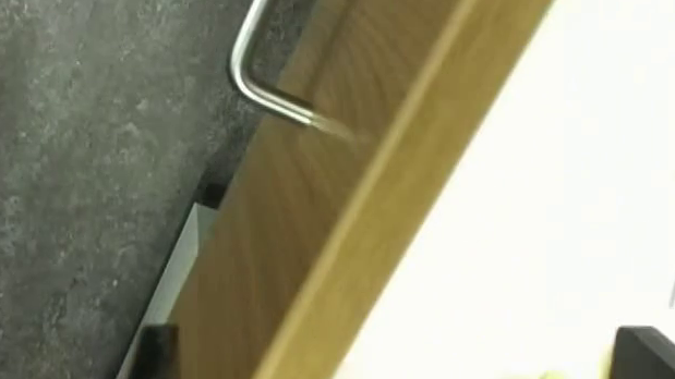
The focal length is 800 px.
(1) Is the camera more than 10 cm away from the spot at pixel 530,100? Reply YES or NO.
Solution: YES
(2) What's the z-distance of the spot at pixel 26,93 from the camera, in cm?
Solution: 101.8 cm
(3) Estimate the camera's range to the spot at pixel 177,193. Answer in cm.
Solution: 109.1 cm
